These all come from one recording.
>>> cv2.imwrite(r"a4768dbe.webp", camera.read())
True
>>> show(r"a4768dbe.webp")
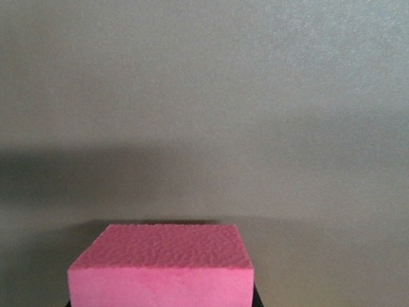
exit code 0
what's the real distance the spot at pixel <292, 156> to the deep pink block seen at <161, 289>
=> 106 mm.
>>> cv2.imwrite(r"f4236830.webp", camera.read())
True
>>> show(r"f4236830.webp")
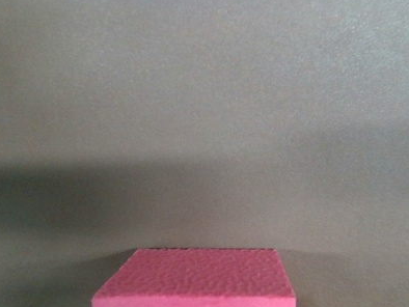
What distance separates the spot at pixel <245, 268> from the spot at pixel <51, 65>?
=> 116 mm.
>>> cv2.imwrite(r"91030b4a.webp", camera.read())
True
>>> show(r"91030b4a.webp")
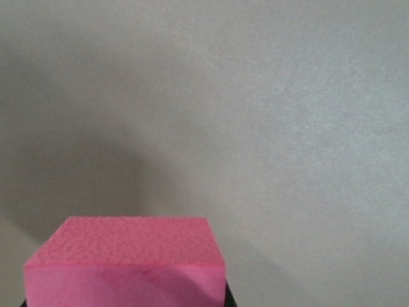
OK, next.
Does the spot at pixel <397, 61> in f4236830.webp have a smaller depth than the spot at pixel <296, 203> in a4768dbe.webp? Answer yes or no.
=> Yes.
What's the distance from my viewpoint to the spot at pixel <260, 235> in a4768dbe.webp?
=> 200 mm.
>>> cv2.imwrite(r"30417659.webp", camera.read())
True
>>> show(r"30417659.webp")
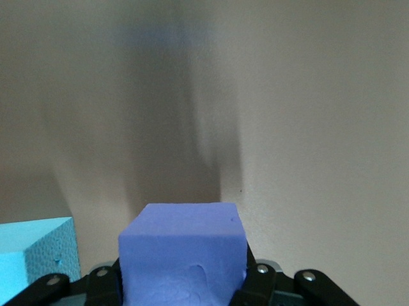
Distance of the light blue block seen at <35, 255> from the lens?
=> 146 mm.
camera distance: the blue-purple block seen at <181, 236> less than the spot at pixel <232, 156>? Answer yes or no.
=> Yes.
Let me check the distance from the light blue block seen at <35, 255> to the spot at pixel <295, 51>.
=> 227 mm.
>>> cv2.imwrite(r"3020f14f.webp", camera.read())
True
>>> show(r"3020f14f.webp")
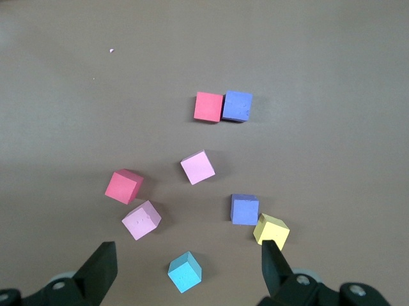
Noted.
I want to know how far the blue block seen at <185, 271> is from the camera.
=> 591 mm.
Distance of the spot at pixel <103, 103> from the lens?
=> 620 mm.
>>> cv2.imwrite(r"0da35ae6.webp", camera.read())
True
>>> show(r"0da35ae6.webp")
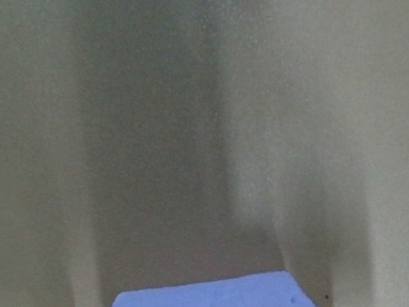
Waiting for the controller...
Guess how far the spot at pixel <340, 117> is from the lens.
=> 169 mm.
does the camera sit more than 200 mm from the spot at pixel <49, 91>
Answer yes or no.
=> No.
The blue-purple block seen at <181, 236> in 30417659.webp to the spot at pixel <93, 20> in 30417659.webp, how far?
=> 169 mm.
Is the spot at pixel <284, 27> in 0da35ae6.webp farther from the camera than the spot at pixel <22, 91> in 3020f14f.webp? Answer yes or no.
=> No.
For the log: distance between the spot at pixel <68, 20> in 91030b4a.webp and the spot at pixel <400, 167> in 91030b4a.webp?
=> 205 mm.
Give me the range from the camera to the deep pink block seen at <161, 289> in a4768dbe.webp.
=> 113 mm.
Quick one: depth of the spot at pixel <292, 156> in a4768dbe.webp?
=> 192 mm.
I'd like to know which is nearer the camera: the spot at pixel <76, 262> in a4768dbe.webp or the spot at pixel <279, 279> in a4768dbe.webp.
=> The spot at pixel <76, 262> in a4768dbe.webp.
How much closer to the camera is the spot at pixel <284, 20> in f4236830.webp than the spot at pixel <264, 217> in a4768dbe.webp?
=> 37 mm.
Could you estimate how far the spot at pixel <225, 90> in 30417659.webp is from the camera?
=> 191 mm.
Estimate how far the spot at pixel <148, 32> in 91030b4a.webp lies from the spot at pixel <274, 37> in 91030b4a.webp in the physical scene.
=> 69 mm.
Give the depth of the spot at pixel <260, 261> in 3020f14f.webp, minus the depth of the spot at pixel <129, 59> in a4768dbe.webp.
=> 463 mm.
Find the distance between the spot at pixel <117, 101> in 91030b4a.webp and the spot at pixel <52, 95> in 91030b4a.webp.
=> 38 mm.
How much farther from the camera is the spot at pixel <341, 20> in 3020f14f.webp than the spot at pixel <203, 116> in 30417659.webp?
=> 393 mm.
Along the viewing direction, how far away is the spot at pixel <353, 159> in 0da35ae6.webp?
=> 168 mm.
